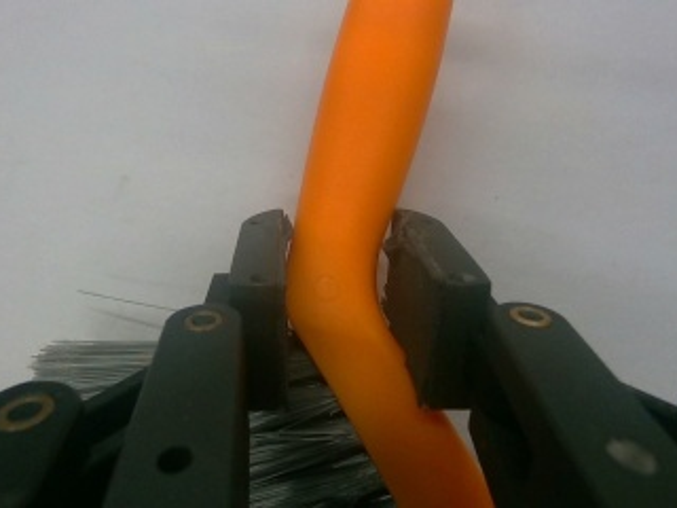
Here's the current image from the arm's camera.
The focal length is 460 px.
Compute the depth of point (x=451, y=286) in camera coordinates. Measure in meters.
0.073 m
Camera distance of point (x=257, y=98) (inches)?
5.5 in
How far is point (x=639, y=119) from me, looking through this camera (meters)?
0.132 m
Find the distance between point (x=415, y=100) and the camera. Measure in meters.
0.092 m
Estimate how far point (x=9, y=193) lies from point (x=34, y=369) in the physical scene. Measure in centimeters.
5.7 cm
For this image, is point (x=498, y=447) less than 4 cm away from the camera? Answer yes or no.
no
